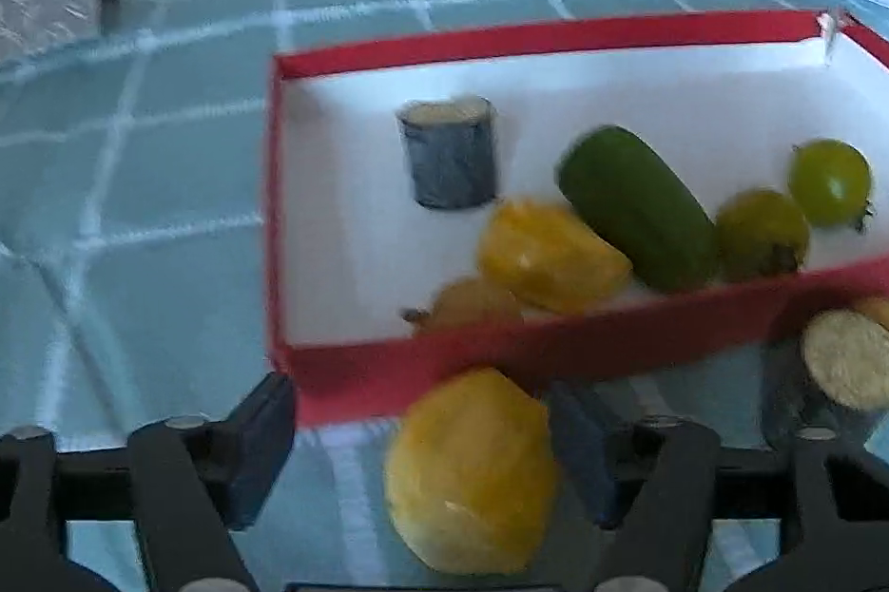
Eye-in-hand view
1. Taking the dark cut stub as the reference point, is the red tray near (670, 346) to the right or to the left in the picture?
right
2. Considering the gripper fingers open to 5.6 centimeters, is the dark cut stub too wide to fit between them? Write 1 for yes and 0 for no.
0
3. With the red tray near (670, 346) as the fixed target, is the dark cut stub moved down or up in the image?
down
